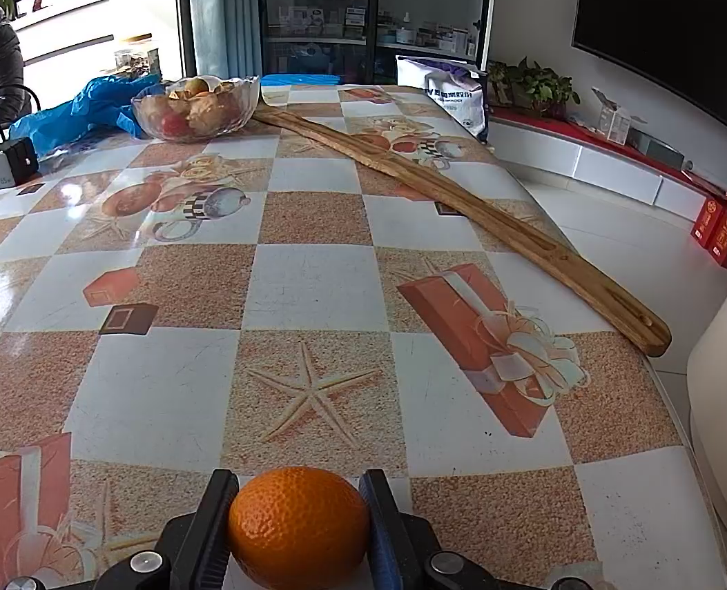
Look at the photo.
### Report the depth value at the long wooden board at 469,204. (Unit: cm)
Depth: 25.9 centimeters.

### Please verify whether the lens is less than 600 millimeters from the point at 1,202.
Yes.

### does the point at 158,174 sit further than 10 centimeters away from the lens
Yes.

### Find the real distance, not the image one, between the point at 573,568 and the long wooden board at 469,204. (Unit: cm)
About 20.9 centimeters, straight-line.

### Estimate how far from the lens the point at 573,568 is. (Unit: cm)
Maybe 10.3 centimeters.

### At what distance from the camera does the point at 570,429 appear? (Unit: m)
Its depth is about 0.146 meters.

